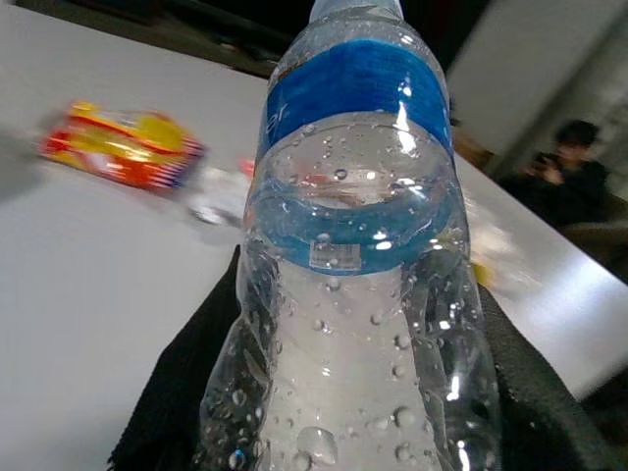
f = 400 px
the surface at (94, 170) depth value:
32.3 centimetres
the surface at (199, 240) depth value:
31.8 centimetres
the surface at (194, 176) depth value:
36.8 centimetres
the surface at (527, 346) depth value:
6.9 centimetres
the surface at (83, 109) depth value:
35.6 centimetres
